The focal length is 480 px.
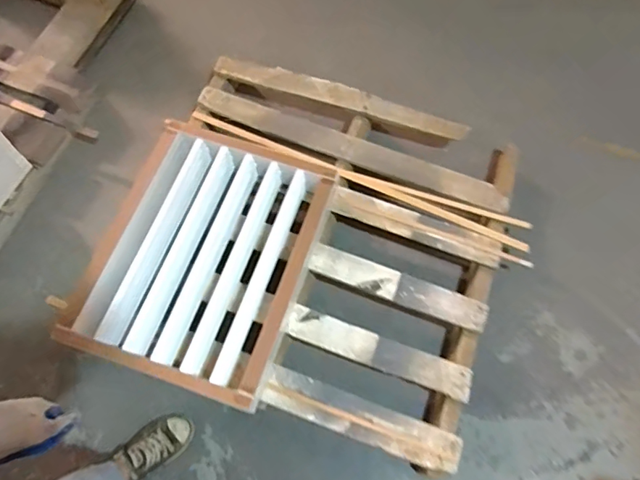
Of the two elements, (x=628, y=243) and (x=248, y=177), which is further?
(x=628, y=243)

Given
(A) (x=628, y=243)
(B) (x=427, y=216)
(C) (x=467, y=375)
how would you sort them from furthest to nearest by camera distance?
(A) (x=628, y=243)
(B) (x=427, y=216)
(C) (x=467, y=375)

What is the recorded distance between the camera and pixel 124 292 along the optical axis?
1162mm

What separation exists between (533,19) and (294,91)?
3.154 feet

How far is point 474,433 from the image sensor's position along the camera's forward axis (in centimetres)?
126.6

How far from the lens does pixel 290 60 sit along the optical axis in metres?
1.811

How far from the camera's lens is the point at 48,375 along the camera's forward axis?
4.357 ft

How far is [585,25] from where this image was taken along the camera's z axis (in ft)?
5.762

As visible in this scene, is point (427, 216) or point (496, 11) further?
point (496, 11)

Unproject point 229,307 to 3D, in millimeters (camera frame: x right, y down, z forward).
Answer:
(-229, 171, 1210)

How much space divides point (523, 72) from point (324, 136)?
89.5cm

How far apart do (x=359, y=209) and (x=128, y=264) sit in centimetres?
62.5

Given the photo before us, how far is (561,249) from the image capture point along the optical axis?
5.817ft

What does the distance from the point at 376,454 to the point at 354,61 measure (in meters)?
1.368

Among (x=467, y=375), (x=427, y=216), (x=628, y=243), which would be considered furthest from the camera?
(x=628, y=243)

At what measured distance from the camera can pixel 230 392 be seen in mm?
1056

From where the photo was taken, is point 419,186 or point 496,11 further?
point 496,11

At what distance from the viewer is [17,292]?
1463 millimetres

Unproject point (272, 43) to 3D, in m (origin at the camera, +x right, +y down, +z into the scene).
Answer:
(-0.182, -0.758, 1.847)

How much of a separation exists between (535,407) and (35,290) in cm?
150.5

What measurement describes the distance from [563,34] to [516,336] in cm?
116.2

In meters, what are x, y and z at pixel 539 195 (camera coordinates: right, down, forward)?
(0.832, -0.169, 1.817)

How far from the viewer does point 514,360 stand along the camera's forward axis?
4.321 feet
